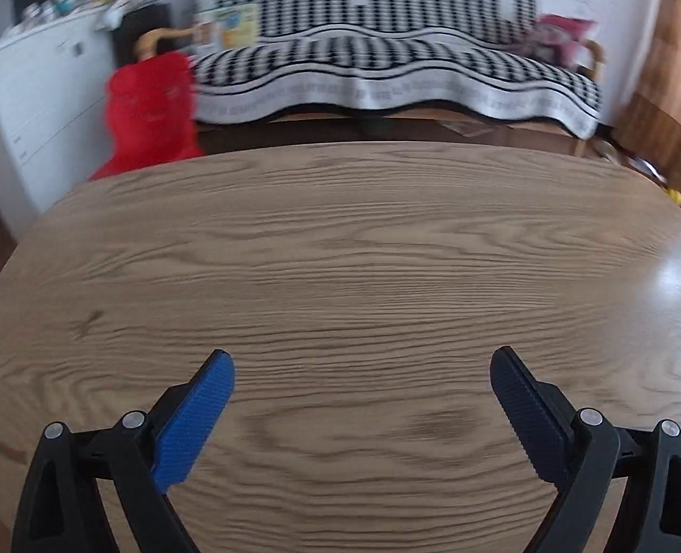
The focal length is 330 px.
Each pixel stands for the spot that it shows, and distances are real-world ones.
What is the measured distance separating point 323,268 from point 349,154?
0.20 metres

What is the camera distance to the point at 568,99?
0.76 m

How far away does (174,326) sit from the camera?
9.34 inches

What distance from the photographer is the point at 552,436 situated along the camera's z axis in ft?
0.20

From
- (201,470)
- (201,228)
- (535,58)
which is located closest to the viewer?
(201,470)

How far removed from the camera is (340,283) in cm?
26.0

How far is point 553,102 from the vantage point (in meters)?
0.78

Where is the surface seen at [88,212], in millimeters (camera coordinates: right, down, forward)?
(-364, -86, 357)

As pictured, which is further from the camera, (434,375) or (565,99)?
(565,99)

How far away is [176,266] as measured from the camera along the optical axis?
0.28 m

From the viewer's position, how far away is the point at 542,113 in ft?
2.66

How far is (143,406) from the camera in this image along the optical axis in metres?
0.19

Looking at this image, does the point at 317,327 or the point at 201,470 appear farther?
the point at 317,327

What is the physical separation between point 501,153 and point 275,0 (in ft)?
4.07

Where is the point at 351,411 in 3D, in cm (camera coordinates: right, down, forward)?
(0.6, 8.5, 19.2)

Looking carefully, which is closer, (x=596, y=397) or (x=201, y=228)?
(x=596, y=397)

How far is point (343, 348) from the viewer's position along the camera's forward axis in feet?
0.73

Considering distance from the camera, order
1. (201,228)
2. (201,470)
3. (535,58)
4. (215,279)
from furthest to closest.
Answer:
(535,58) > (201,228) > (215,279) > (201,470)

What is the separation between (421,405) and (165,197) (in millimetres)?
366

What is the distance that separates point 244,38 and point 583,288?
4.672ft

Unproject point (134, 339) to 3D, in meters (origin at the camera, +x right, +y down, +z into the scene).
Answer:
(-0.172, 0.054, 0.229)

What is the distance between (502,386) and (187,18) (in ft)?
6.17

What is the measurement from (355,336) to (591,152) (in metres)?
1.96
